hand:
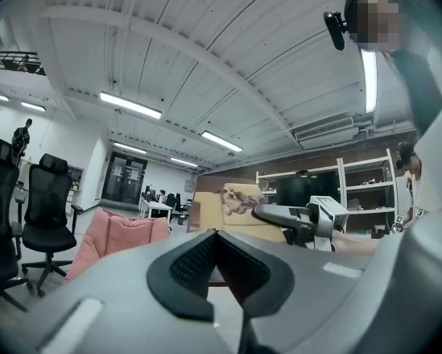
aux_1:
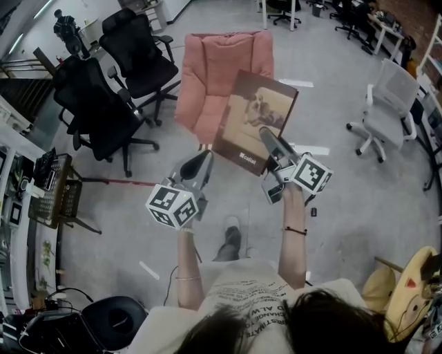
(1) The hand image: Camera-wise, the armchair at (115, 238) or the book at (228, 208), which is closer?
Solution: The book
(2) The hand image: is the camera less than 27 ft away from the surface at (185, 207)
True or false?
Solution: True
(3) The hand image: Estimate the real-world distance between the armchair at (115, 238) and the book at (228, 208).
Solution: Approx. 3.5 ft
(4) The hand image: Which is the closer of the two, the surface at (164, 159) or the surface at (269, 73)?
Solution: The surface at (269, 73)
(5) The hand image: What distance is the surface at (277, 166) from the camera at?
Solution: Approx. 12.5 ft
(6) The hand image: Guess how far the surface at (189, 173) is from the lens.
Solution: Approx. 19.7 ft
